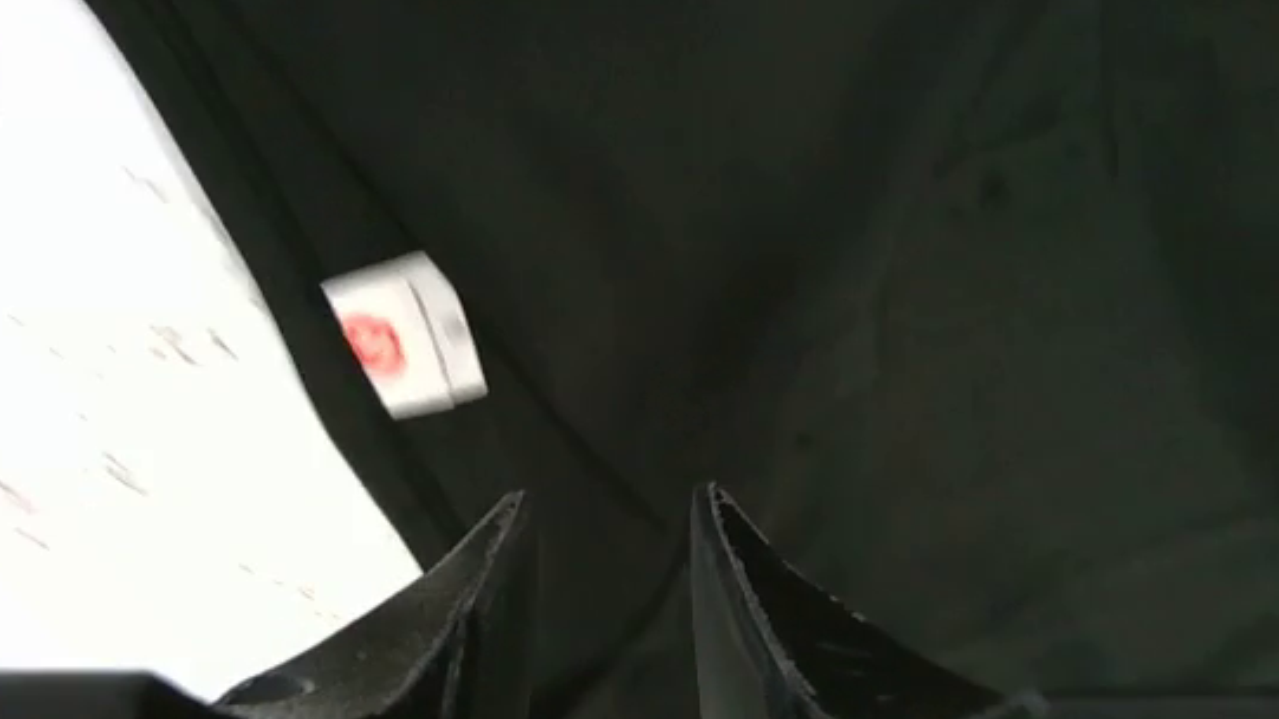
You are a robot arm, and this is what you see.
Query: Tell me the width of the white label in the real world. (Unit: centimetres)
Result: Approximately 2.5 cm
Query: Estimate the real-world distance between the white label at pixel (400, 311) and the black cloth at pixel (894, 180). (Unit: centimetres)
Result: Approximately 11.0 cm
Query: Range to the white label (centimetres)?
Result: Approximately 19.6 cm
